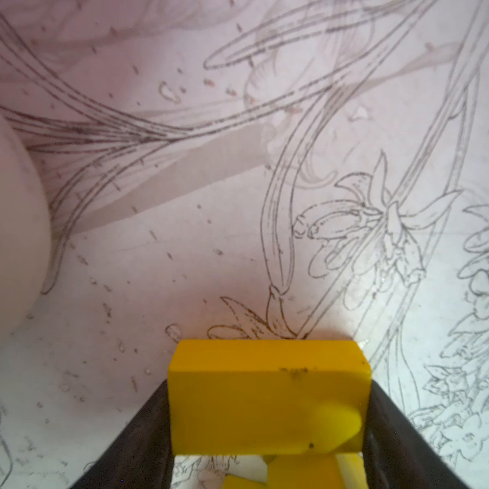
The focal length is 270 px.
### length the yellow block @ (x=260, y=396) please
Give it in millimeters. Tell me briefly.
close to 60 mm

### From this vantage point, how far off is the yellow block @ (x=260, y=396) (millimeters)? Tell me briefly.
Maybe 81 mm.

